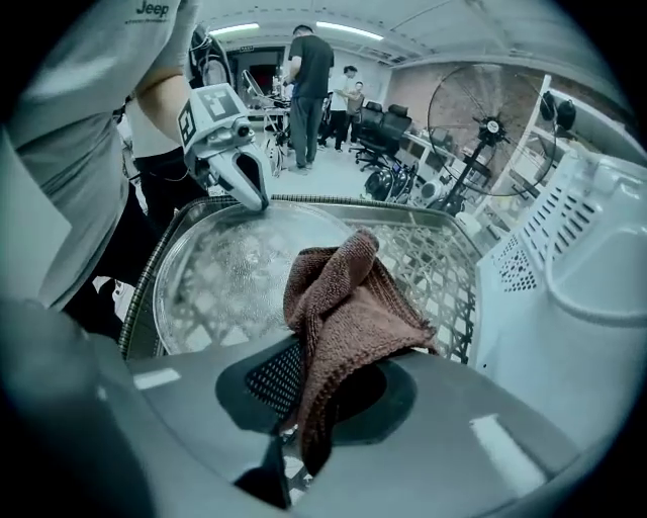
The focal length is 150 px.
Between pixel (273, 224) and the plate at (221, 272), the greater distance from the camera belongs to pixel (273, 224).
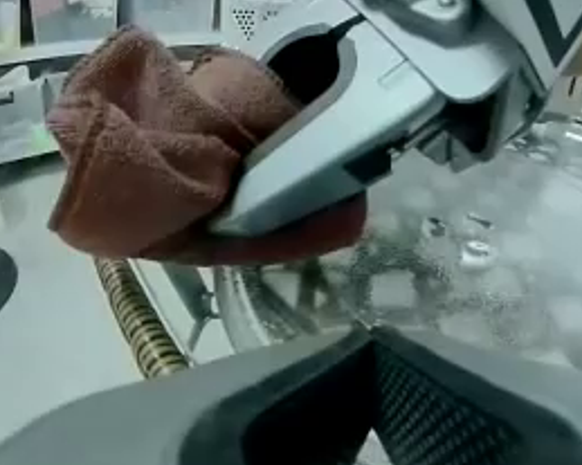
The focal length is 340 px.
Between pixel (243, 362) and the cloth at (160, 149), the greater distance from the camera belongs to the cloth at (160, 149).
